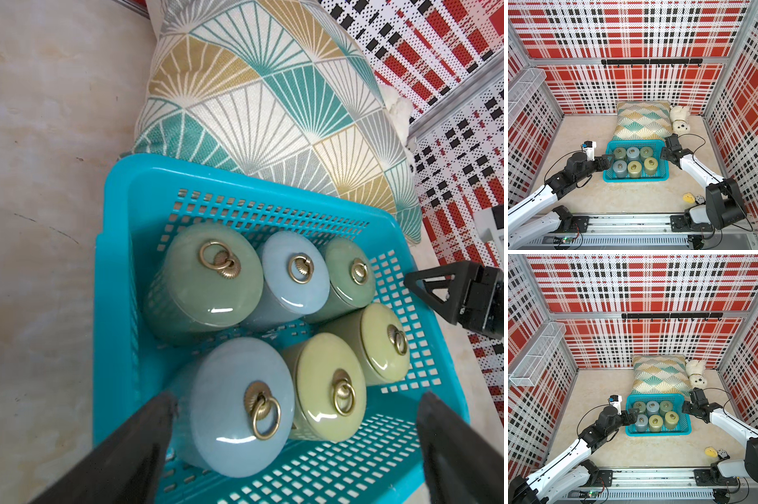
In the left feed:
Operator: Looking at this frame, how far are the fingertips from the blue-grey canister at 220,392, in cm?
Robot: 10.1
